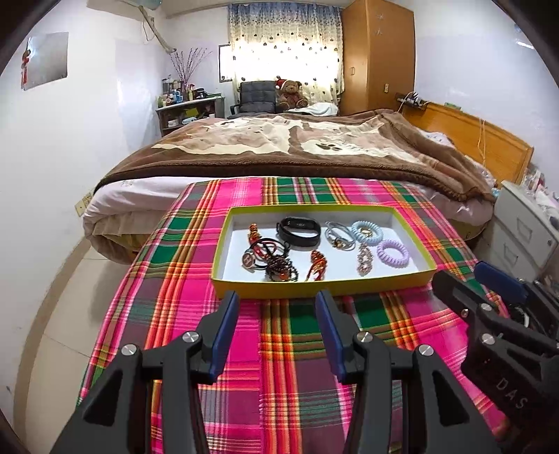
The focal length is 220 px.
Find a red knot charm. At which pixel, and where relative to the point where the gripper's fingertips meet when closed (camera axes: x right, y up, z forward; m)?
(316, 265), offset (0.052, 0.003, 0.139)

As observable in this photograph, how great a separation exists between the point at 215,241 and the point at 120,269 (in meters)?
0.972

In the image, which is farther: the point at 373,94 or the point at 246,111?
the point at 246,111

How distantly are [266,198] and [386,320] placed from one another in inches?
11.97

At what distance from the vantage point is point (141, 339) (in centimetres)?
18.5

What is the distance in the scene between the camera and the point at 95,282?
83.8cm

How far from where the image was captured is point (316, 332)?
0.204m

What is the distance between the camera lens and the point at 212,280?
0.217 meters

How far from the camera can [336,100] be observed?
2162 mm

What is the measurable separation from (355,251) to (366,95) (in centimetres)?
203.0

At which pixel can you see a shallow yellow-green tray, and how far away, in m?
(412, 241), 0.278 m

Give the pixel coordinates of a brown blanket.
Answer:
(297, 146)

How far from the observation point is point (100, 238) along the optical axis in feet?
1.978

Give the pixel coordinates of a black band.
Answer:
(300, 230)

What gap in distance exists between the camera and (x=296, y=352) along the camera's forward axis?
0.615 ft

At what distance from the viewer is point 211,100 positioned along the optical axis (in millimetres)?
1957

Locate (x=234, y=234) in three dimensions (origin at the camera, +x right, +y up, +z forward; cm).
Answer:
(-6.4, 0.9, 32.6)

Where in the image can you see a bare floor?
[78,305]

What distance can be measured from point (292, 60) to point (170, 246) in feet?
8.940

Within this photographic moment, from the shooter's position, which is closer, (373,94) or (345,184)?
(345,184)

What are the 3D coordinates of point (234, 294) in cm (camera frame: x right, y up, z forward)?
(-2.3, -2.9, 11.3)

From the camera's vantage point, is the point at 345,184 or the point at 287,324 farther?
the point at 345,184

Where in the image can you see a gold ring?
(366, 230)
